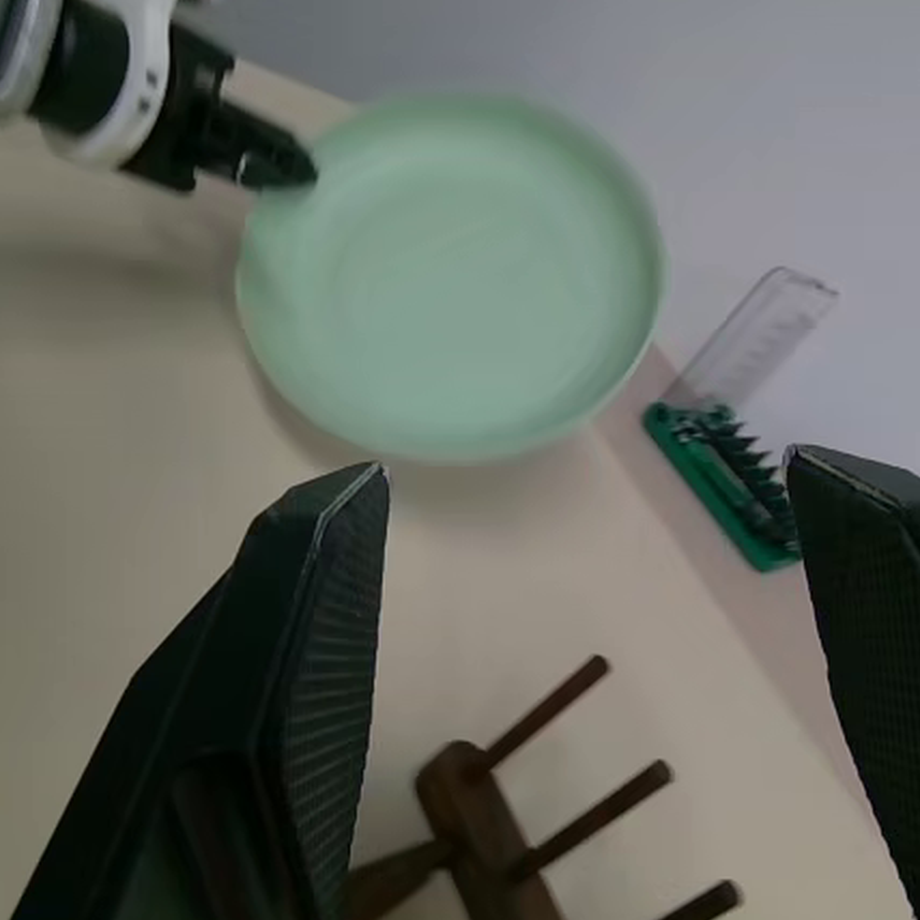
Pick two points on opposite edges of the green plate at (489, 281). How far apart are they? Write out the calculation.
Actual size ≈ 20.0 cm
Endpoints: (237, 281), (665, 281)
Size in the image = 665 − 237 = 428 px
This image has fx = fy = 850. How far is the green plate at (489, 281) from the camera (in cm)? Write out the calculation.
Distance from the camera = focal length × actual size ÷ size in the image = 850 × 20.0 ÷ 428 = 39.7 cm
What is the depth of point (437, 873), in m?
0.289
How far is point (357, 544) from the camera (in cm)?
8.4
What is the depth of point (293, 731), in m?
0.062
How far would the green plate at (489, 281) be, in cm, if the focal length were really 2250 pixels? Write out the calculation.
Distance from the camera = focal length × actual size ÷ size in the image = 2250 × 20.0 ÷ 428 = 105.1 cm
